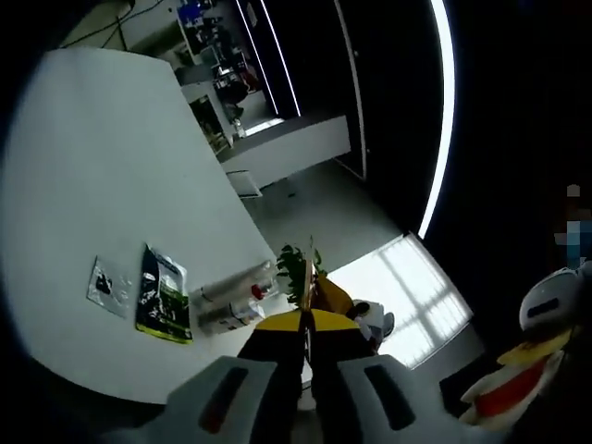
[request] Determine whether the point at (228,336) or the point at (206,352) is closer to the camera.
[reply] The point at (206,352)
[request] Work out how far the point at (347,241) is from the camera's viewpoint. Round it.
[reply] ~10ft
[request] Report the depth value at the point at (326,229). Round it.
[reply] ~10ft
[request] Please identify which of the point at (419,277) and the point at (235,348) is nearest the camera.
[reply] The point at (235,348)
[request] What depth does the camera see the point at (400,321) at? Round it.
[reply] ~7ft
